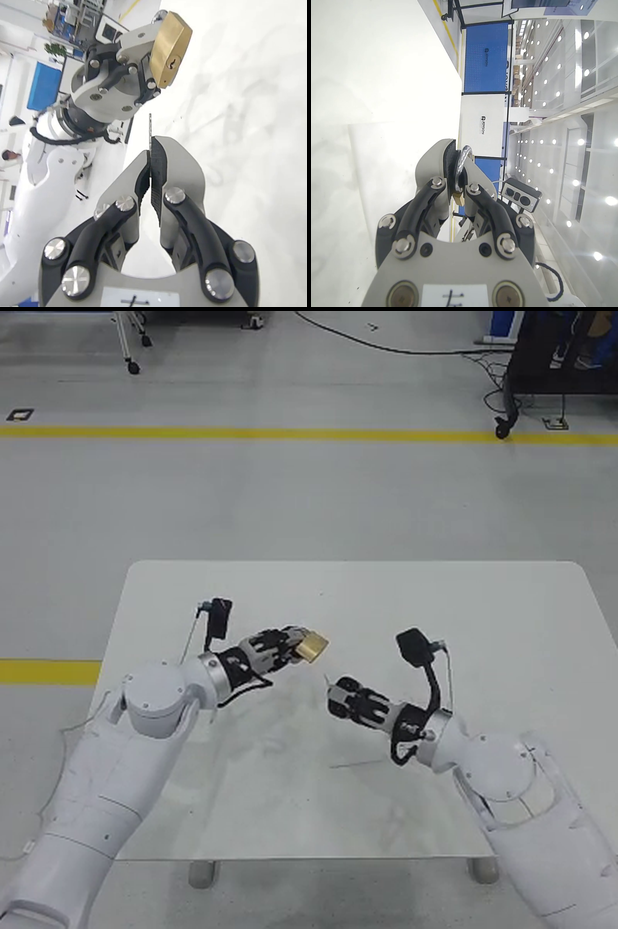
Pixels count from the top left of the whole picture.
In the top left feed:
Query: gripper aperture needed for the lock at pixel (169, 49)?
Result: approximately 2.9 cm
